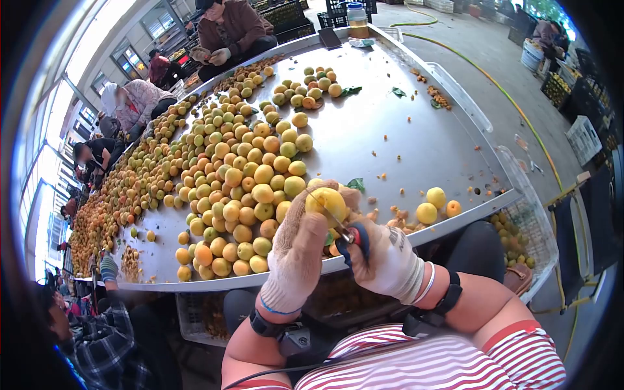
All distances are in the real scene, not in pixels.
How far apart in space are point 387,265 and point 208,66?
1290mm

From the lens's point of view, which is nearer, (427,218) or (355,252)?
(355,252)

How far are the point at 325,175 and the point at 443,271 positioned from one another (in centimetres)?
34.1

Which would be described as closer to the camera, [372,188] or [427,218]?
[427,218]

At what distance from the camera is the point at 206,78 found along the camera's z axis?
85.2cm

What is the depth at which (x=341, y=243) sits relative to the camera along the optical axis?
8.34 inches

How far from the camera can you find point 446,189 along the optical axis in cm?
39.1

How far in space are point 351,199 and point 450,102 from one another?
19.21 inches

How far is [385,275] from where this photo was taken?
0.207 metres

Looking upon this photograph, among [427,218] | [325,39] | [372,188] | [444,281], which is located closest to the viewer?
[444,281]

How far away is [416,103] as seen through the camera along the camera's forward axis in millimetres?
510

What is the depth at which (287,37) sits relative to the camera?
4.071ft

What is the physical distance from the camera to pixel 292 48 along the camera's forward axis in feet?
2.607

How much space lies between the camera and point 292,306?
0.215 meters

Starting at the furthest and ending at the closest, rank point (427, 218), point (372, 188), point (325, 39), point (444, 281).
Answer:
point (325, 39), point (372, 188), point (427, 218), point (444, 281)

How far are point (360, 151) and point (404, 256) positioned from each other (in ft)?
1.070

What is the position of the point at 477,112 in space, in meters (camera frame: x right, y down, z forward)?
(0.639, -0.345, 0.578)

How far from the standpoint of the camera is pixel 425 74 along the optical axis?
51.1cm

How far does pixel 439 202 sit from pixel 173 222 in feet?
2.588

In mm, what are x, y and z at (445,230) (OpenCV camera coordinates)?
(224, 64, 311)

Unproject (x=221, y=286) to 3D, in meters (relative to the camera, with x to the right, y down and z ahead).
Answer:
(-0.217, 0.194, 0.356)

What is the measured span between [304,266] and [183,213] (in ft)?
1.927
